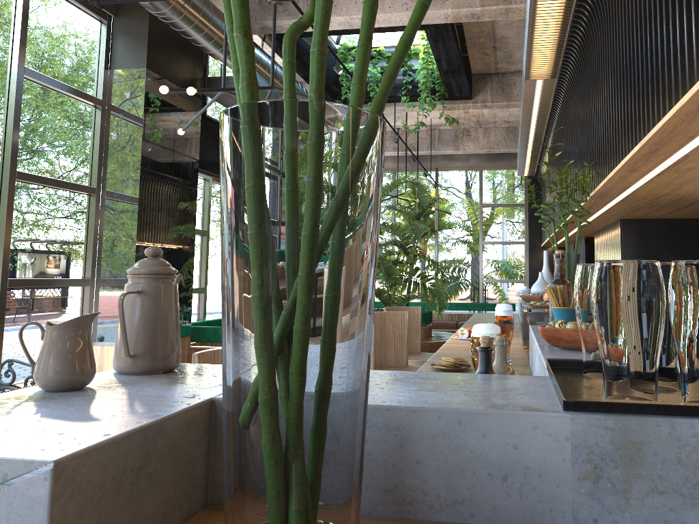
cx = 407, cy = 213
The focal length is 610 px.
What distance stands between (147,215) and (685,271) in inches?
216

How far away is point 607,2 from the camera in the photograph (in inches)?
160

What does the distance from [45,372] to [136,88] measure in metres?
5.24

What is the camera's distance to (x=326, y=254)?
0.65 meters

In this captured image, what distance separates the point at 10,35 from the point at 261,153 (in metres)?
5.06

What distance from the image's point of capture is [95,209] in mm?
5458

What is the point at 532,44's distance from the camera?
244 centimetres

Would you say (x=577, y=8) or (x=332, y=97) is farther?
(x=332, y=97)

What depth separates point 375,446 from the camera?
2.79ft

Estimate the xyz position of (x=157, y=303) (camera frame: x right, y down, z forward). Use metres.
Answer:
(-0.46, 0.16, 1.11)

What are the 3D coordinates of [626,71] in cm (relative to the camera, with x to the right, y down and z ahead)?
(127, -82, 351)

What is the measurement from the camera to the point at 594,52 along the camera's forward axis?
15.6ft

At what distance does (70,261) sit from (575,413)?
540 cm

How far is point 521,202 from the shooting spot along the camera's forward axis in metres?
13.1

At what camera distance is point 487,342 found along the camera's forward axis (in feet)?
3.95

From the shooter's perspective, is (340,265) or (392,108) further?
(392,108)

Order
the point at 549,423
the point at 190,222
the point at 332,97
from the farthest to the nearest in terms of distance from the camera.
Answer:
the point at 332,97
the point at 190,222
the point at 549,423

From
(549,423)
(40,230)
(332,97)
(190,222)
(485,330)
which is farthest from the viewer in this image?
(332,97)

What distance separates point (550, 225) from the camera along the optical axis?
397 inches

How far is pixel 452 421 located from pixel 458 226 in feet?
40.8

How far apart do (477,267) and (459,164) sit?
2.28 m

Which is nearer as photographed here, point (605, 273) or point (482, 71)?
point (605, 273)

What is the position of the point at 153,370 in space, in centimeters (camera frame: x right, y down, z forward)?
(-46, 28, 109)
